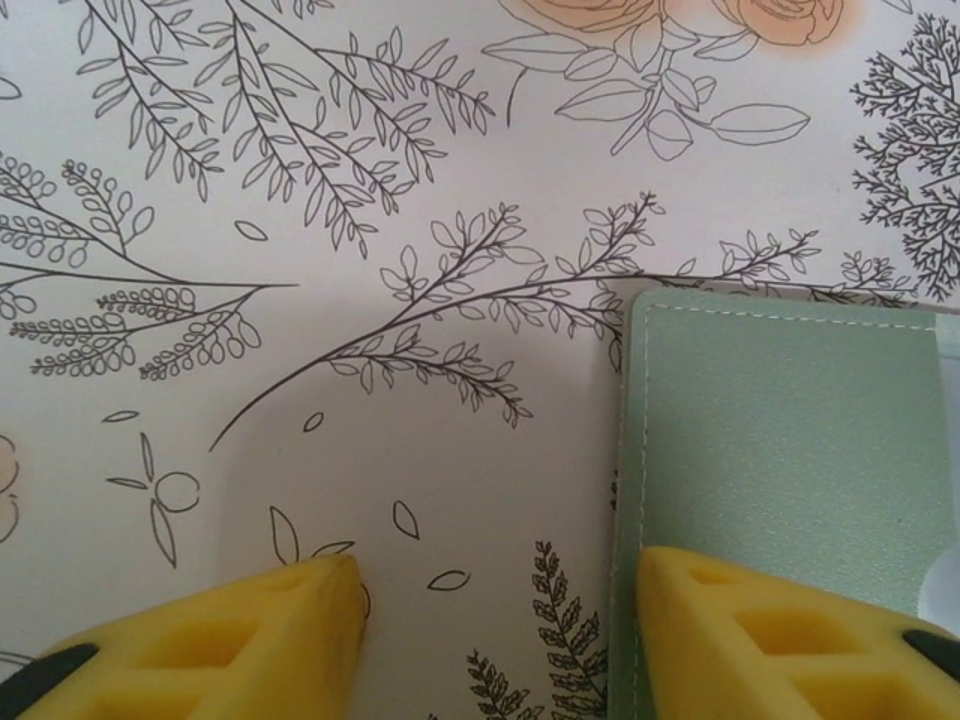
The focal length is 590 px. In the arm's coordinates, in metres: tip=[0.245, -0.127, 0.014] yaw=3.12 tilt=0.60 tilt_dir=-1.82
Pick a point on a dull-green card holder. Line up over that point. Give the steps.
Dull-green card holder: at (785, 453)
Spot straight below the gripper: (492, 569)
Offset right in the picture ≈ 0.051 m
Offset up in the picture ≈ 0.018 m
Picture right, in the arm's axes = (cos(yaw), sin(yaw)) = (cos(3.12), sin(3.12)) = (-1.000, 0.022)
Picture up, in the arm's axes = (-sin(yaw), cos(yaw)) = (-0.022, -1.000)
Move = offset right · picture right + offset up · picture up = 0.051 · (-1.000, 0.022) + 0.018 · (-0.022, -1.000) = (-0.051, -0.017) m
Target = tip + move = (0.245, -0.127) + (-0.051, -0.017) = (0.194, -0.144) m
Length of the move = √((-0.051)² + (-0.017)²) = 0.054 m
Already lined up (within 0.02 m)? 0.054 ≥ 0.02, so no
